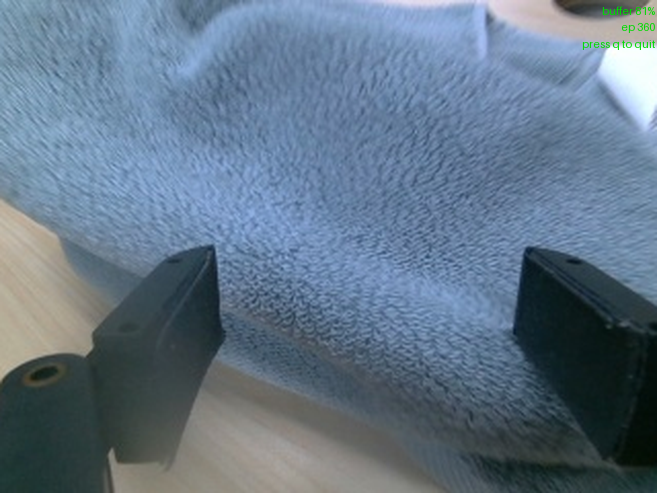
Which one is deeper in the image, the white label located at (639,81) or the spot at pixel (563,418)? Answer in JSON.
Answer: {"answer": "white label located at (639,81)"}
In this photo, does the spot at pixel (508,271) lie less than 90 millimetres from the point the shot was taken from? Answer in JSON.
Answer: {"answer": false}
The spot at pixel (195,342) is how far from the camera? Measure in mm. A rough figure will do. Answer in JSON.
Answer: {"answer_mm": 83}
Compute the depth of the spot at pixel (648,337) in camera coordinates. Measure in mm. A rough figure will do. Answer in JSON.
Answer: {"answer_mm": 62}
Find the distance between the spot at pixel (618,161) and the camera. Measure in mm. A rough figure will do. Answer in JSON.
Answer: {"answer_mm": 156}
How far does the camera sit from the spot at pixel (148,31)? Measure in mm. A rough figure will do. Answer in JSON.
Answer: {"answer_mm": 173}
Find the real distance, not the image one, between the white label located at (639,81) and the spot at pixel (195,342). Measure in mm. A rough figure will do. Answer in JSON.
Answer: {"answer_mm": 208}
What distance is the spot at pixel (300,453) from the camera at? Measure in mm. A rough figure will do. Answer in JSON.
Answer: {"answer_mm": 152}
